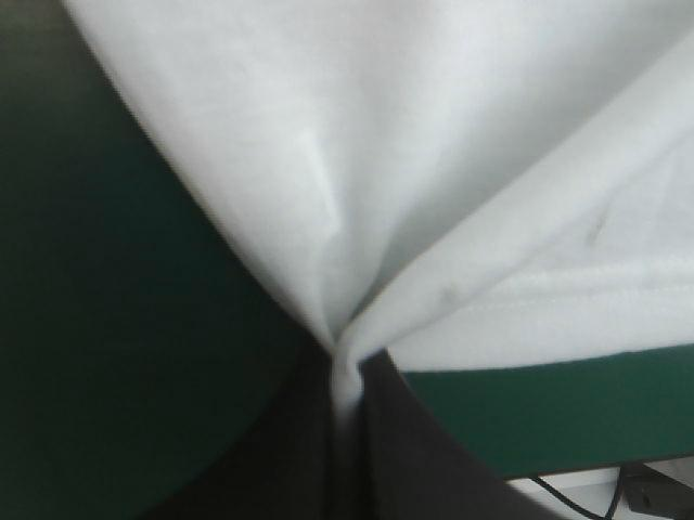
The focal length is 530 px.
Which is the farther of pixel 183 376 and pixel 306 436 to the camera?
pixel 183 376

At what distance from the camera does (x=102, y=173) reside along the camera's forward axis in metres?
0.096

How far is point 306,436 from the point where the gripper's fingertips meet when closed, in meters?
0.043

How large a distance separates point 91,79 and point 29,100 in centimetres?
1.1

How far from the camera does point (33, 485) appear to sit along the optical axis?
140 mm

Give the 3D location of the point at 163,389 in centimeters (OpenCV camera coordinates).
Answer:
(-4.1, 3.6, 12.4)

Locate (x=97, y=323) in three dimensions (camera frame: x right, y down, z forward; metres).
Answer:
(-0.051, 0.019, 0.113)

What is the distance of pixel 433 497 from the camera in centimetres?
6.2

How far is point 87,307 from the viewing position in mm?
111

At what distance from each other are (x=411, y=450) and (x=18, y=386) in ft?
0.311

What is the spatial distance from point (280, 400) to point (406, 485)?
0.096 ft

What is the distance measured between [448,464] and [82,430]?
9.8cm

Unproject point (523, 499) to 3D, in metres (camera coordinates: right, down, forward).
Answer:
(0.021, 0.031, 0.062)

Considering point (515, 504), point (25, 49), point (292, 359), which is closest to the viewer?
point (515, 504)

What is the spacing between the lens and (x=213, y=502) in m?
0.061

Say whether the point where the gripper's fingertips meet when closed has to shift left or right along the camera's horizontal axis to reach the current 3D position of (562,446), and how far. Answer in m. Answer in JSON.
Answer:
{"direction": "right", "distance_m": 0.058}

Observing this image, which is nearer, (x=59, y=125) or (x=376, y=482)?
(x=376, y=482)

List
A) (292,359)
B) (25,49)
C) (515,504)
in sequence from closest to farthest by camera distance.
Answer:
(515,504)
(25,49)
(292,359)

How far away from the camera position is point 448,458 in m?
0.072

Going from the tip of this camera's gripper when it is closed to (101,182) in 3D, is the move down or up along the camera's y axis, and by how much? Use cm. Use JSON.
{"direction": "up", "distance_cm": 4.1}

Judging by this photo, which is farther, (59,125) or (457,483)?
(59,125)

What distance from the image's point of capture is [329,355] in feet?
0.343

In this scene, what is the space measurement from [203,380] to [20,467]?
0.185 feet

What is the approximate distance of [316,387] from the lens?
0.302 ft

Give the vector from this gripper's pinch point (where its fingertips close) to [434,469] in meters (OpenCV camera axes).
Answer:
(0.010, -0.001, -0.051)

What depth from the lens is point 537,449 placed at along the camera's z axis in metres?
0.147

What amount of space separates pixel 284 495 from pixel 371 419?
0.076 feet
